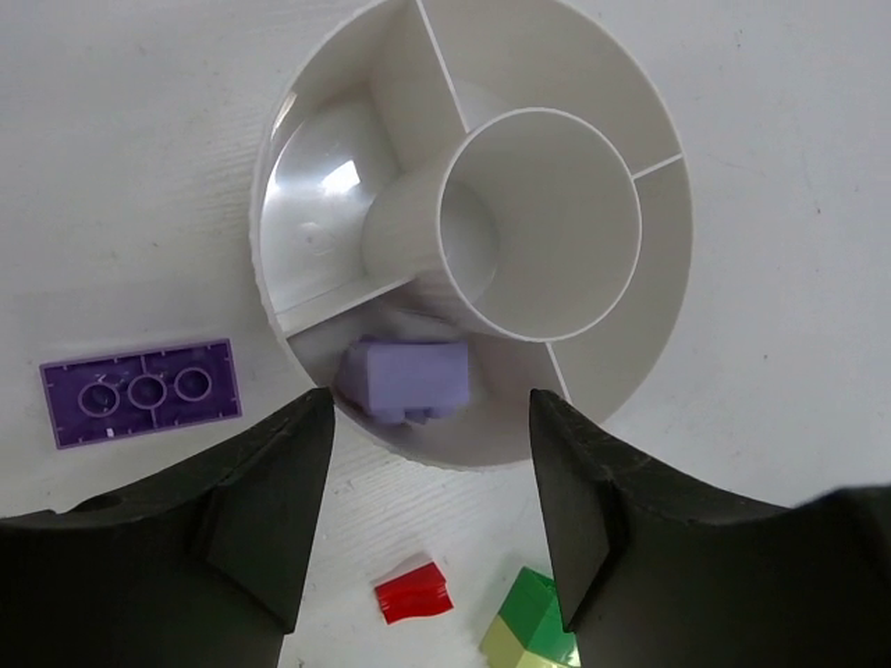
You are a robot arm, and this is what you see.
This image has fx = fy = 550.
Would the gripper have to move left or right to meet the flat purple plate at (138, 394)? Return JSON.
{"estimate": "left"}
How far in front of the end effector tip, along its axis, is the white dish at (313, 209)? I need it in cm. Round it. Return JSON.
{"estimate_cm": 11}
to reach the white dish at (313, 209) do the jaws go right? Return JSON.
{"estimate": false}
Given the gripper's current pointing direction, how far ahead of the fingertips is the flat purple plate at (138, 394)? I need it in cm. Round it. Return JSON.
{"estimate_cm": 3}
